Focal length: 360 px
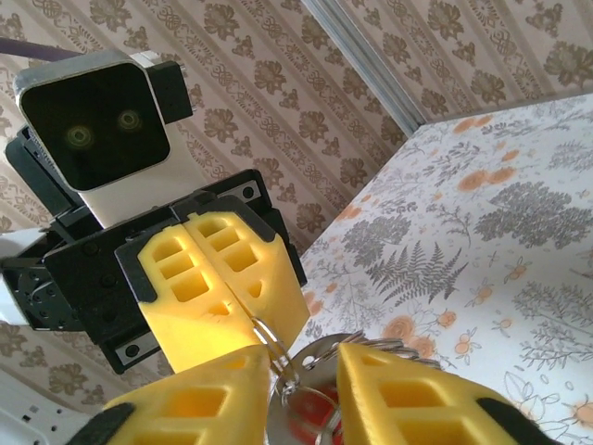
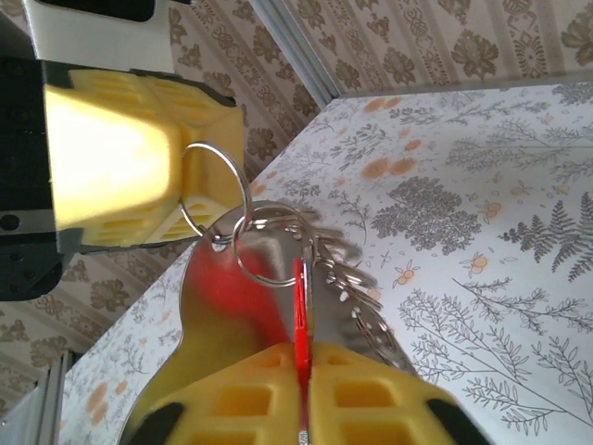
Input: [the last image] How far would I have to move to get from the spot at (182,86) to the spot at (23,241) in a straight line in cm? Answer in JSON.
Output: {"value_cm": 8.6}
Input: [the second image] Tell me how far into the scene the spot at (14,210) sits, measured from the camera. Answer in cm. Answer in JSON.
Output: {"value_cm": 13.1}
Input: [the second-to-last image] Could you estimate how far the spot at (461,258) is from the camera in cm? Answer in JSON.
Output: {"value_cm": 40.1}
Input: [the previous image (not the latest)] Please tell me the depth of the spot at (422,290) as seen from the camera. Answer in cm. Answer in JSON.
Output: {"value_cm": 41.1}
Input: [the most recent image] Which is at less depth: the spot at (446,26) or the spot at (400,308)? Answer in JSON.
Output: {"value": "spot at (400,308)"}
